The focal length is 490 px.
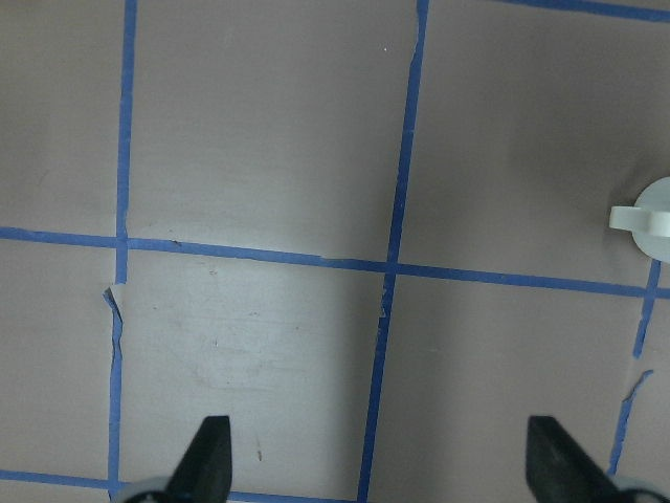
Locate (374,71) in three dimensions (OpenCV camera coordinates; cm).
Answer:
(3.0, -15.1, 40.4)

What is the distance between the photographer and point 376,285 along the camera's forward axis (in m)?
0.433

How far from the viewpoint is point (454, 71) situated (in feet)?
1.329

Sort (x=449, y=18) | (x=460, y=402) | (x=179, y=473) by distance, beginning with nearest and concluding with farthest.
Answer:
(x=179, y=473)
(x=449, y=18)
(x=460, y=402)

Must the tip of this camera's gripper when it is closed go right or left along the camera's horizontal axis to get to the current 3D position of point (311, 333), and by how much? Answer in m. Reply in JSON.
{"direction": "left", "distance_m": 0.036}

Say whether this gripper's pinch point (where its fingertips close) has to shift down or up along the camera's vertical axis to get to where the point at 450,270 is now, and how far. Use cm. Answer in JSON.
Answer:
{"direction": "up", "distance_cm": 4.2}

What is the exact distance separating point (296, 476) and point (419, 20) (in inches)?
16.61

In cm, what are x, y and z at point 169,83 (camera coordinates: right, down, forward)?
(-14.0, -14.1, 40.2)

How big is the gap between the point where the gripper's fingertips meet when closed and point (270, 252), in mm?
281

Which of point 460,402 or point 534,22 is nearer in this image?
point 534,22

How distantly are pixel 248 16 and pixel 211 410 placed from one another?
0.345 metres

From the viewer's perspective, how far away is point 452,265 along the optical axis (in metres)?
0.432

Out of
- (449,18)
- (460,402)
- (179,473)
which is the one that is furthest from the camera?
(460,402)

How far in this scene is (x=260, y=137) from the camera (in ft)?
1.347

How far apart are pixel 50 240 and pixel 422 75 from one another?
0.348 metres

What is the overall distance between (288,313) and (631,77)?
0.357 m

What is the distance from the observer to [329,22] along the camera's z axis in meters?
0.397

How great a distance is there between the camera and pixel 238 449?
0.456 m

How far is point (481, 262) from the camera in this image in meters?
0.432

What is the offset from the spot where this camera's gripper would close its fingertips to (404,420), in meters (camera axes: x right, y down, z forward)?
(0.050, 0.099, 0.295)

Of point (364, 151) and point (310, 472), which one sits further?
point (310, 472)

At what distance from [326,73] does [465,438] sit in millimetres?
354

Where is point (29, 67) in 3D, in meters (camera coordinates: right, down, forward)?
(-0.254, -0.153, 0.398)

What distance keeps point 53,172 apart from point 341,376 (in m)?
0.307

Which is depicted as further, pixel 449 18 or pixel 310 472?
pixel 310 472

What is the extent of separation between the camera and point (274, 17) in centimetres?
39.6

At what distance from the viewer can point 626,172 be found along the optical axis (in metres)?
0.422
